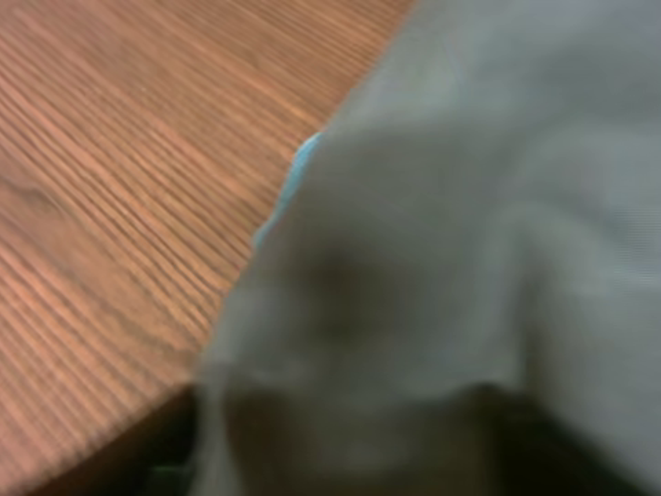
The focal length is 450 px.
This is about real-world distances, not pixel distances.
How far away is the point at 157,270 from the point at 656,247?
19.2 cm

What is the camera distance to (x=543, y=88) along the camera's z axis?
0.172m

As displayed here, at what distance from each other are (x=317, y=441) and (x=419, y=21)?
0.172 metres

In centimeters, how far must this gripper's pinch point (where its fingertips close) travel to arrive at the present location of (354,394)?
6.1

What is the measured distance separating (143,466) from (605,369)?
0.150 meters

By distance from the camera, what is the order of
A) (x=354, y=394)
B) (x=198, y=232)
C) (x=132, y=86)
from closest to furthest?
(x=354, y=394), (x=198, y=232), (x=132, y=86)

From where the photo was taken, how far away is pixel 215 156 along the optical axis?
0.635 ft

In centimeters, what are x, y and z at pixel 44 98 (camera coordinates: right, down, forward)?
(-13.8, -7.2, 22.1)

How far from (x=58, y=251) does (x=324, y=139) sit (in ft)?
0.403

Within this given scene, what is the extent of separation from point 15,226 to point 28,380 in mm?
69

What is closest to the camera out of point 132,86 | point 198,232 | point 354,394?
point 354,394

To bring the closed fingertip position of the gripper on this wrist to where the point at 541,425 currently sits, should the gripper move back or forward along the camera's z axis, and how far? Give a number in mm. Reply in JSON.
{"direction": "back", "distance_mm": 22}

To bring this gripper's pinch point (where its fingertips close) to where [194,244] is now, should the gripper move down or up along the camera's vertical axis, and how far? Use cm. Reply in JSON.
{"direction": "up", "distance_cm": 3.5}

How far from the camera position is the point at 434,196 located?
16.9 centimetres

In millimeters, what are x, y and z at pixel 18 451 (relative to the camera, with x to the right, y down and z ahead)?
(-118, 77, 173)

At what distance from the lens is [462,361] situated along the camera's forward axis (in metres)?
0.155

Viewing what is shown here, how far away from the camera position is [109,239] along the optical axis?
0.629 feet

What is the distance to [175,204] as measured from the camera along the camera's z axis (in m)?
0.190

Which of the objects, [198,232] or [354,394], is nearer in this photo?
[354,394]

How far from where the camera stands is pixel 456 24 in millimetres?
181

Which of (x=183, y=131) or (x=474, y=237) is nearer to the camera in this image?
(x=474, y=237)

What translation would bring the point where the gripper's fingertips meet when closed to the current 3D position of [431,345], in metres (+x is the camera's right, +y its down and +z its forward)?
(0.032, 0.000, 0.062)

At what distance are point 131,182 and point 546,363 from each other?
0.598 ft

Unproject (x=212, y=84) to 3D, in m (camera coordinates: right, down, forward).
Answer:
(-0.053, -0.074, 0.205)

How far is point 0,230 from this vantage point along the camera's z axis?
20.4 cm

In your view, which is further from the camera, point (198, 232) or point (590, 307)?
point (198, 232)

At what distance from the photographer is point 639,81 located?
169 mm
